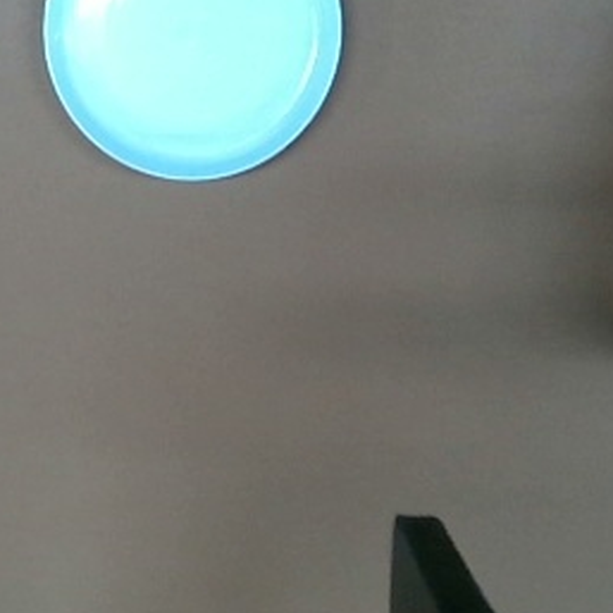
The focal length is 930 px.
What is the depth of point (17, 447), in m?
0.650
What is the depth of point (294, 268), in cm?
61.8
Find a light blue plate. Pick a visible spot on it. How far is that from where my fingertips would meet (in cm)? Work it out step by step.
Where the fingertips would meet: pixel (119, 567), depth ≈ 16.4 cm
Light blue plate: pixel (194, 27), depth ≈ 58.6 cm
Forward = object depth − fingertip depth = 58.6 − 16.4 = 42.2 cm
Right of the fingertips ≈ 2.1 cm
Down from the fingertips ≈ -18.3 cm
Straight-line distance = √(forward² + right² + down²) = √(42.2² + 2.1² + (-18.3)²) = 46.0 cm
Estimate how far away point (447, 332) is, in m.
0.621
